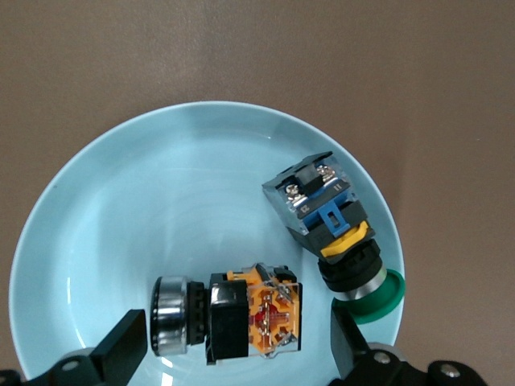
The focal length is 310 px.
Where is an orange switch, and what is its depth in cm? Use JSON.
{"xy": [241, 318], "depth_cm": 13.8}
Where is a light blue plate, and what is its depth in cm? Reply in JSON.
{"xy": [121, 209], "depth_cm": 15.5}
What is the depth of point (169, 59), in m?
0.156
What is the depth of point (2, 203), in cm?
15.2
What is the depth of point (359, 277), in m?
0.141
